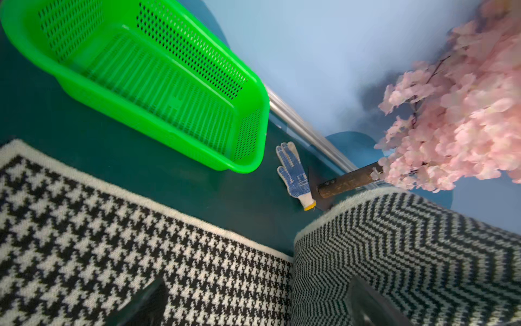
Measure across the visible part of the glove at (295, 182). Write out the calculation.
Physical size ≈ 20.4 cm
Edge pixels: (281, 144), (305, 210)
Size in the image = sqrt((305 - 281)^2 + (210 - 144)^2) = 70 px
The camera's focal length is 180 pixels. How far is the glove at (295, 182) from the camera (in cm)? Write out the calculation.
Depth = focal length * physical size / size in the image = 180 * 20.4 / 70 = 52.5 cm
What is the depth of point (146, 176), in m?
0.317
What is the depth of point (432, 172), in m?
0.406
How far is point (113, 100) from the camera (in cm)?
23.4
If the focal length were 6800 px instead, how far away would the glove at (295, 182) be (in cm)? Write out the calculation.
Depth = focal length * physical size / size in the image = 6800 * 20.4 / 70 = 1981.7 cm
